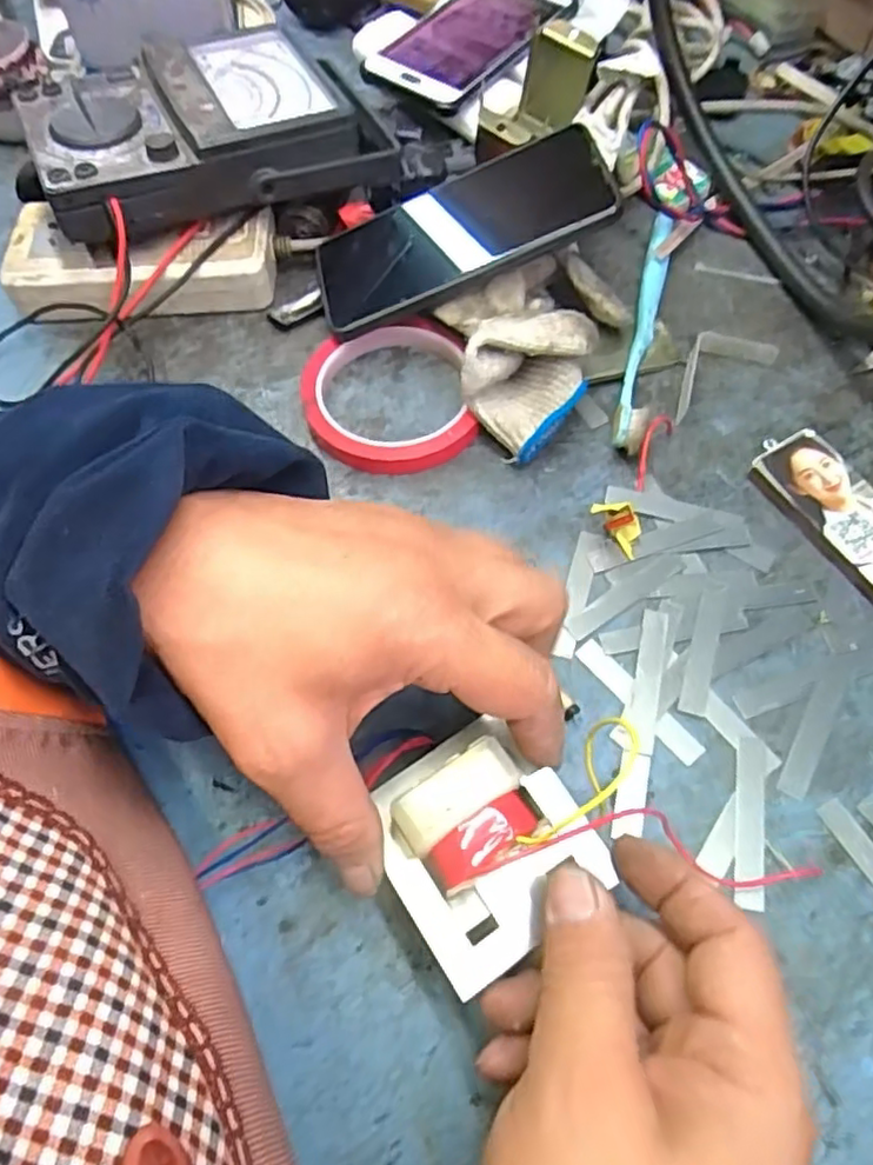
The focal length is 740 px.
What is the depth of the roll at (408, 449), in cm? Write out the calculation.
Edge pixels: (303, 415), (474, 416)
True span across the line of sight ≈ 9.0 cm
Span in the image = √((474 - 303)² + (416 - 415)²) = 171 px
Distance = focal length × true span / span in the image = 740 × 9.0 / 171 = 38.9 cm
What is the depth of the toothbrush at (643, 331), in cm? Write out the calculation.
Edge pixels: (661, 212), (624, 451)
True span across the line of sight ≈ 13.2 cm
Span in the image = √((661 - 624)² + (451 - 212)²) = 242 px
Distance = focal length × true span / span in the image = 740 × 13.2 / 242 = 40.4 cm
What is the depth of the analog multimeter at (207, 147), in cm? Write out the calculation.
Edge pixels: (22, 175), (362, 100)
True span across the line of sight ≈ 19.8 cm
Span in the image = √((362 - 22)² + (175 - 100)²) = 348 px
Distance = focal length × true span / span in the image = 740 × 19.8 / 348 = 42.1 cm
